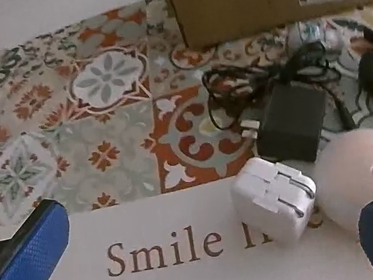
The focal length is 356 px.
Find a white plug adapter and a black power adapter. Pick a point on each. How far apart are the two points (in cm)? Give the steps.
White plug adapter: pixel (274, 197), depth ≈ 18.3 cm
Black power adapter: pixel (292, 123), depth ≈ 23.4 cm
Gap in the image plane ≈ 4.2 cm
Depth gap = 23.4 − 18.3 = 5.1 cm
Straight-line distance = √(gap in the image plane² + depth gap²) = √(4.2² + 5.1²) = 6.6 cm
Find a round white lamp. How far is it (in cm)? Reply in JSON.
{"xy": [369, 176], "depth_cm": 18.9}
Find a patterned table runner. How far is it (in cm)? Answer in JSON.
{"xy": [102, 103], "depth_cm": 33.0}
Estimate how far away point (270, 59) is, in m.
0.317
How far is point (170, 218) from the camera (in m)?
0.235
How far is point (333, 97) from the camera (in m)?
0.268
